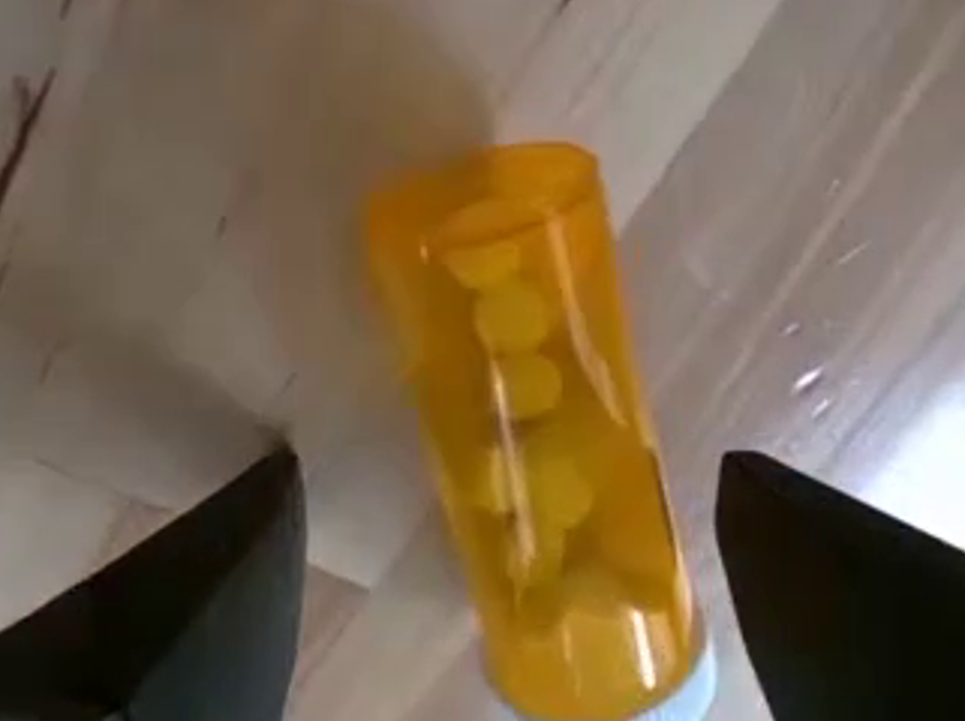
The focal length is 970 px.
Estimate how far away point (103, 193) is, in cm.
8.9
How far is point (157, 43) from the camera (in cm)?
8.4
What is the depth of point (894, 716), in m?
0.07
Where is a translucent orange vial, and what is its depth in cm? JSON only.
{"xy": [488, 229], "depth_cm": 8.6}
